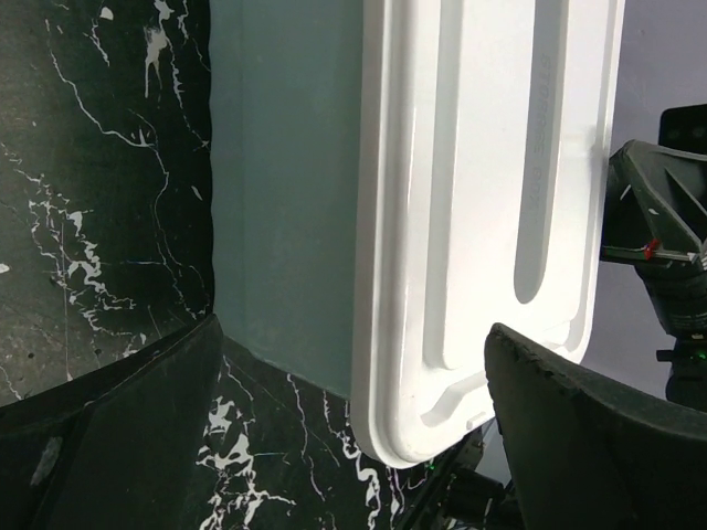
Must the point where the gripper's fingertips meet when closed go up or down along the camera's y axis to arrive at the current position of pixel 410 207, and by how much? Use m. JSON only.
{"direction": "up", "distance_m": 0.039}

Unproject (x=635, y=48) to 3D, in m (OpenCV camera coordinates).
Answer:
(0.314, -0.241, 0.525)

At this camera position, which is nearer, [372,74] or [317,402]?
[372,74]

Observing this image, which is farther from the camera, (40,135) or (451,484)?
(451,484)

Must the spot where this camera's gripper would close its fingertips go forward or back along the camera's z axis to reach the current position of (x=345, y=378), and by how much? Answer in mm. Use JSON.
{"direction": "forward", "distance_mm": 54}

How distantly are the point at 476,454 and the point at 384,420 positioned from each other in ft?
1.805

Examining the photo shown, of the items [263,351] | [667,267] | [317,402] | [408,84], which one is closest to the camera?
[408,84]

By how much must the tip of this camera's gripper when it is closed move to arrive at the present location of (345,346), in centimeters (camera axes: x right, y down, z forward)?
(-0.2, 1.5, 5.3)

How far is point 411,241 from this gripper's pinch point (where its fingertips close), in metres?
0.041

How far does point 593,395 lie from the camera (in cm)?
8.5

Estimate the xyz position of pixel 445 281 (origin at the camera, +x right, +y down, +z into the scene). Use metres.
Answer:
(0.037, 0.006, 0.192)

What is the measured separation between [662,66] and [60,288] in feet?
1.987

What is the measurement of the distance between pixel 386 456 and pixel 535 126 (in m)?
0.174

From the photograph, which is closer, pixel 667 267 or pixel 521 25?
pixel 521 25

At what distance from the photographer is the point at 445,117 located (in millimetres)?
179

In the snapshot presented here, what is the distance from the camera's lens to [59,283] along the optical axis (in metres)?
0.220

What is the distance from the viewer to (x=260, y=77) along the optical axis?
0.229 metres

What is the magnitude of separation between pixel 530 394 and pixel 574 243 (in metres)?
0.204

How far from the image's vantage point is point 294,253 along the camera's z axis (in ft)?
0.728

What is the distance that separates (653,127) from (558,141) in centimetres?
38.3

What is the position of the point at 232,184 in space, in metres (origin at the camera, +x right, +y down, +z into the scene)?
(-0.065, -0.043, 0.259)

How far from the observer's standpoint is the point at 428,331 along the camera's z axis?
18.7 centimetres

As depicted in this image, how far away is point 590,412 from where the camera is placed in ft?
0.265

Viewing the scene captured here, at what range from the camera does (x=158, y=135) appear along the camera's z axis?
251 mm

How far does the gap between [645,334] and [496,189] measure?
0.566 meters

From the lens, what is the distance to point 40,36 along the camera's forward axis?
8.02 inches

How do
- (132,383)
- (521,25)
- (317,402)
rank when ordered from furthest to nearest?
(317,402) → (521,25) → (132,383)
